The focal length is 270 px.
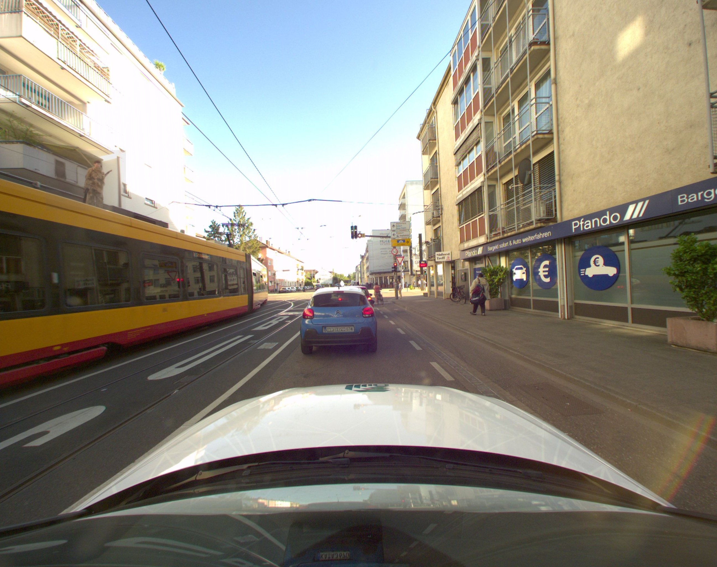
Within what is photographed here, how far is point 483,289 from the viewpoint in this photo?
32.6ft

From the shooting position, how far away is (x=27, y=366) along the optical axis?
13.7 ft

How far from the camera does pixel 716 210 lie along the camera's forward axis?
478cm

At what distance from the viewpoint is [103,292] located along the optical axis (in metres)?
5.69

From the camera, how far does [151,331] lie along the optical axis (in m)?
6.84

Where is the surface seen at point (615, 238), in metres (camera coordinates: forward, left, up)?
(9.37, -8.81, 1.50)

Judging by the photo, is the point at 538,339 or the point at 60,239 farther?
the point at 538,339

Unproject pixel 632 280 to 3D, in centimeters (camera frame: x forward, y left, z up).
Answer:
(640, -641, 4)

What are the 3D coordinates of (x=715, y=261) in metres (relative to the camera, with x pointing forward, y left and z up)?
(4.27, -5.59, 0.32)

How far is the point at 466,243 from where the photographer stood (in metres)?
13.7

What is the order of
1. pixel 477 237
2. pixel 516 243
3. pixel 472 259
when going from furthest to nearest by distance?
pixel 472 259 > pixel 477 237 > pixel 516 243

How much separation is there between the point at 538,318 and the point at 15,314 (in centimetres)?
1180

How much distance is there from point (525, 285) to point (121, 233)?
12.5 metres

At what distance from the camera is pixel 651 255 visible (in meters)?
6.01

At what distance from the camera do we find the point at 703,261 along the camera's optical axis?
14.7 ft

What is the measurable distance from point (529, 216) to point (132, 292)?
37.9ft

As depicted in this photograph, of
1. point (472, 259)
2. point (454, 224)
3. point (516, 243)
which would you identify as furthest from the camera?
point (454, 224)

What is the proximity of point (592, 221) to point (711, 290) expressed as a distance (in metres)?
2.73

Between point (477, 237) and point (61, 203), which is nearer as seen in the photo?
point (61, 203)

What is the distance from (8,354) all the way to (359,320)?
546 cm

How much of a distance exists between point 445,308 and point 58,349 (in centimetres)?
1285

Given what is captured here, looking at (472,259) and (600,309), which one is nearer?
(600,309)

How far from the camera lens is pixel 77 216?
5.08m
